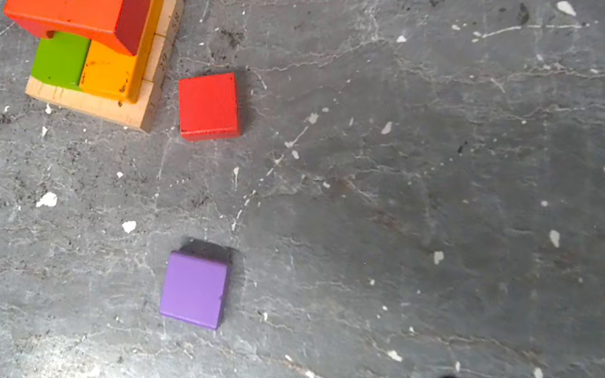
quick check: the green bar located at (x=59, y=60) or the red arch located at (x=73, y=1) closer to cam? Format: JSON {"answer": "red arch"}
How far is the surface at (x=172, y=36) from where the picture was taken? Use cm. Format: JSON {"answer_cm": 24.1}
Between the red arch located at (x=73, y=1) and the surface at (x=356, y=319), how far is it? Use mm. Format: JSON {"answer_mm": 195}
